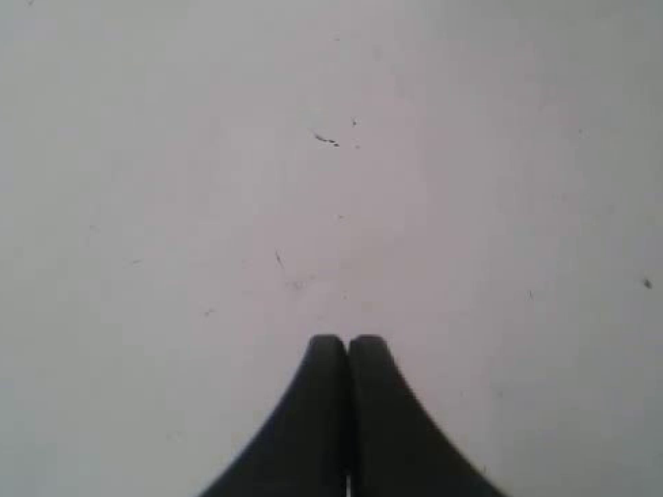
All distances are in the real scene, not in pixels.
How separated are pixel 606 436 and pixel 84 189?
0.24 m

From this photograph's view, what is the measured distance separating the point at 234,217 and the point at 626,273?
15.6cm

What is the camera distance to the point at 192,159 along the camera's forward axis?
0.31 meters

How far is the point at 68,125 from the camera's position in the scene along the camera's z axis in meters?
0.34

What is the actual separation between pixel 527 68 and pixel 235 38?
0.526 feet

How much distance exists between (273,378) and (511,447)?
0.08 m

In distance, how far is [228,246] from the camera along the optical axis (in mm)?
277

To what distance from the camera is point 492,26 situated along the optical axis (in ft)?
1.13

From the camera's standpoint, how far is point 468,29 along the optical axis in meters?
0.34

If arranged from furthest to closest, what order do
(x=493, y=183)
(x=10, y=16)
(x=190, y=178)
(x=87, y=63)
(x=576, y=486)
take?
(x=10, y=16), (x=87, y=63), (x=190, y=178), (x=493, y=183), (x=576, y=486)

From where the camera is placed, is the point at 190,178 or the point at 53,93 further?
the point at 53,93

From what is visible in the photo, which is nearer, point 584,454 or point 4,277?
point 584,454

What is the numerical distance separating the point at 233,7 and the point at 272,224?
0.575 ft

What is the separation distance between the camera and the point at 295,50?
0.35 metres

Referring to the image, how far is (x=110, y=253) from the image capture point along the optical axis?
285 mm

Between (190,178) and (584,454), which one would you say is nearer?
(584,454)

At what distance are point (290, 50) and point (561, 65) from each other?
5.50 inches

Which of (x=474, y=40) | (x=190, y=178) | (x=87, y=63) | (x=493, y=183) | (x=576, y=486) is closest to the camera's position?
(x=576, y=486)

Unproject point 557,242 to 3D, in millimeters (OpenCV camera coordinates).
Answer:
(86, -2, 255)

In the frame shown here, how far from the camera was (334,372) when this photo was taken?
10.1 cm

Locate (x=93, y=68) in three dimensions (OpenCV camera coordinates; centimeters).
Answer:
(-13.3, -10.0, 37.0)

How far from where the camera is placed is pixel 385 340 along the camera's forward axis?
24.0 cm

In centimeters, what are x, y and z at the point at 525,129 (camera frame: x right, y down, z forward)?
(8.6, -5.3, 29.4)
